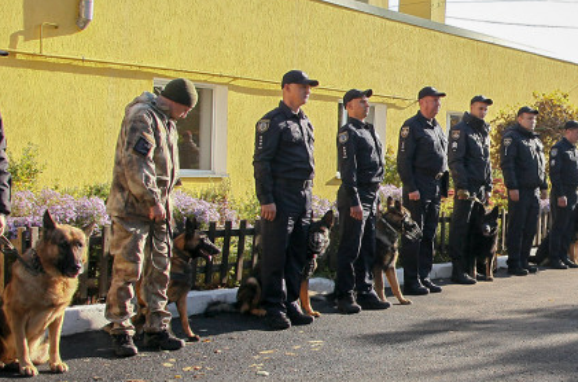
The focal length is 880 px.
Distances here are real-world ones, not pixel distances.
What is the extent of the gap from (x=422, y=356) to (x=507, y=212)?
281 inches

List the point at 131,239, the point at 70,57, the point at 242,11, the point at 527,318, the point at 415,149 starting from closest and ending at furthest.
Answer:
the point at 131,239 < the point at 527,318 < the point at 415,149 < the point at 70,57 < the point at 242,11

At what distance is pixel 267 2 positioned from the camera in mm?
14304

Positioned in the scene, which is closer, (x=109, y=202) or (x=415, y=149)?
(x=109, y=202)

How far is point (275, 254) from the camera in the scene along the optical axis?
306 inches

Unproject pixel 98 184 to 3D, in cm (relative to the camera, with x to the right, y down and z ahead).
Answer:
(-247, -9, 1169)

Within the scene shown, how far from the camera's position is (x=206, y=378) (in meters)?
5.86

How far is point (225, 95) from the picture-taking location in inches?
541

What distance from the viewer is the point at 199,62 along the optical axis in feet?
43.6

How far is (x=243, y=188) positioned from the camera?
14.0m

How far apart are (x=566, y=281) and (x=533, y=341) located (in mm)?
4390

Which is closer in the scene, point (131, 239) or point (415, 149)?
point (131, 239)

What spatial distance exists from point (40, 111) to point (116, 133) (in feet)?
3.90

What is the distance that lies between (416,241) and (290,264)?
81.0 inches

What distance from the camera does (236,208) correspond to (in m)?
12.5

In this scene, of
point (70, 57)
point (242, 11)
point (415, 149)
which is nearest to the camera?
point (415, 149)

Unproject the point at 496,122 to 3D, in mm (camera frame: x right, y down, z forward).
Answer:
(4652, -1525, 19364)

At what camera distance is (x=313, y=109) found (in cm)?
1523

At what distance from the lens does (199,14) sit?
13234mm

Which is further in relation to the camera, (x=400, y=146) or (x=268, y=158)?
(x=400, y=146)

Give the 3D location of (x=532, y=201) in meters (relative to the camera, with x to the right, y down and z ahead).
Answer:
(3.36, 0.15, 11.93)

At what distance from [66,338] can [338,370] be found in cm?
240

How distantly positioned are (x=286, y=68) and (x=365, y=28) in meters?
2.47
